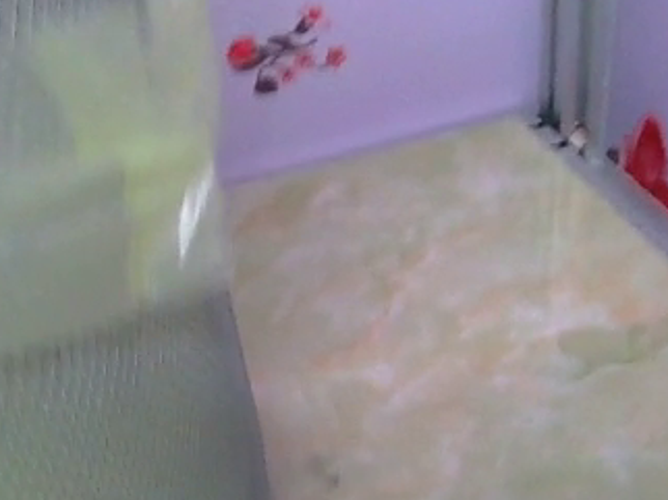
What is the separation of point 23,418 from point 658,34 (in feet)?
1.38

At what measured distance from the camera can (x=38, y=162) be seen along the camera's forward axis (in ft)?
0.42

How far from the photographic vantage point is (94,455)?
153 mm

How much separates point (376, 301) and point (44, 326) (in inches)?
9.78

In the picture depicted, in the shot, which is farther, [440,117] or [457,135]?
[440,117]

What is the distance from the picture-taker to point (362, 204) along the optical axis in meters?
0.44

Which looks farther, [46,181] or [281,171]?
[281,171]

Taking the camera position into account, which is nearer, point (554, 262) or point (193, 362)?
point (193, 362)

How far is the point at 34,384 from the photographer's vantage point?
13.6cm

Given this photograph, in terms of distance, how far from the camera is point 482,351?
0.34 meters

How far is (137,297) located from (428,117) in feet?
1.34

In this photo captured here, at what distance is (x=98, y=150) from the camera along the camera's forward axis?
5.25 inches

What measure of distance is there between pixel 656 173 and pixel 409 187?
15.9cm

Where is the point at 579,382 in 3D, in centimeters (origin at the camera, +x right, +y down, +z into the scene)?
(9.8, 5.3, 31.4)

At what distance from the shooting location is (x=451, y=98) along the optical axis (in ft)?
1.75

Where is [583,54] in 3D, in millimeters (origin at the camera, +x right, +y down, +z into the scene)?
(157, -122, 512)

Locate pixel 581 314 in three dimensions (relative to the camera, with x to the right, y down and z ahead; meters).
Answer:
(0.108, 0.028, 0.347)

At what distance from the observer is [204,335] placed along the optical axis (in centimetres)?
18.0

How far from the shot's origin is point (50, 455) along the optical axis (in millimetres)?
143

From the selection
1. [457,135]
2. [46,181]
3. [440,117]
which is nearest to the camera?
[46,181]

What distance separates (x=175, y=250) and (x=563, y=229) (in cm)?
28.9

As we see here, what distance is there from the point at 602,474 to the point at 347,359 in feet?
0.38

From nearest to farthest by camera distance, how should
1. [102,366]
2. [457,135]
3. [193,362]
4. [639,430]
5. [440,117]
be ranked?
[102,366] < [193,362] < [639,430] < [457,135] < [440,117]
